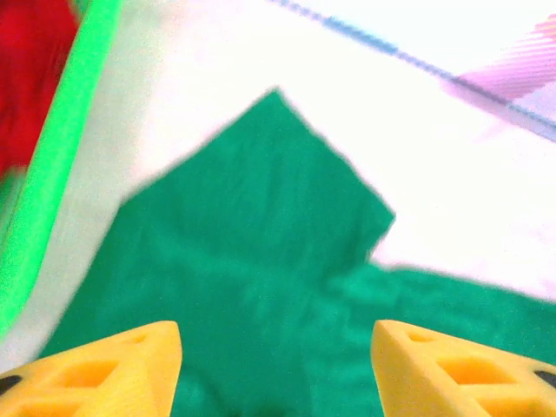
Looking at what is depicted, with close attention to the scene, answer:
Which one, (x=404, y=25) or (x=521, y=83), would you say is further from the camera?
(x=521, y=83)

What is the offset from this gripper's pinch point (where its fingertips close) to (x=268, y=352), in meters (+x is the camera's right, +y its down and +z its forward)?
(-0.005, 0.081, 0.183)

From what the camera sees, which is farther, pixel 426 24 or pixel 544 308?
pixel 544 308

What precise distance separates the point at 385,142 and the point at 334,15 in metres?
0.145

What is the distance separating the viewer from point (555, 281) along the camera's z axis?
0.393 m

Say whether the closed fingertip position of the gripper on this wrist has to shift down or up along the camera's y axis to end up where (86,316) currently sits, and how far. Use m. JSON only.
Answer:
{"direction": "down", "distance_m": 0.041}

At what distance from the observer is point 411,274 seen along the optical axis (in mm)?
332

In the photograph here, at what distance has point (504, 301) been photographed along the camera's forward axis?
363 millimetres

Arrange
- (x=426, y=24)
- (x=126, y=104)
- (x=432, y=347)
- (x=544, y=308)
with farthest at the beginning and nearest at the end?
(x=544, y=308) → (x=426, y=24) → (x=126, y=104) → (x=432, y=347)

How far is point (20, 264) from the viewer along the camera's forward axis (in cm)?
15.5

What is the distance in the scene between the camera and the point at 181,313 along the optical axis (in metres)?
0.260

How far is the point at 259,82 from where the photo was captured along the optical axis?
1.031ft

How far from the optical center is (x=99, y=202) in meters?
0.257

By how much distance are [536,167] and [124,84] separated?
46.7 centimetres

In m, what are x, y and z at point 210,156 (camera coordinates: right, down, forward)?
(-0.052, -0.045, 0.288)

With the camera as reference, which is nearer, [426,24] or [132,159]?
[132,159]

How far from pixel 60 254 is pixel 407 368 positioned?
25.1 centimetres

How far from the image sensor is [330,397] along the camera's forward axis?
0.935 feet

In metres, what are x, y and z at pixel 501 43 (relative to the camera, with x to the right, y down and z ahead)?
(0.236, -0.172, 0.347)

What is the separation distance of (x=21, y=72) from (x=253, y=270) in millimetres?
216

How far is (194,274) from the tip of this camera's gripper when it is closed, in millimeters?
186

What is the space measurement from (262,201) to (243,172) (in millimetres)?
30

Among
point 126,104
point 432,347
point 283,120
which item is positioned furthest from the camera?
point 283,120

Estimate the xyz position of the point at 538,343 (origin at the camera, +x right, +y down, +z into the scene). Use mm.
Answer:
(290, 146, 369)

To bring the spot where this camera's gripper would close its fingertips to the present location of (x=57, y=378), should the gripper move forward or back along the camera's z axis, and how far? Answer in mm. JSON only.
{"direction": "back", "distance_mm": 28}

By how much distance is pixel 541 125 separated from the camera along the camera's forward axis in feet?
1.447

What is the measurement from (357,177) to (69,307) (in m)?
0.263
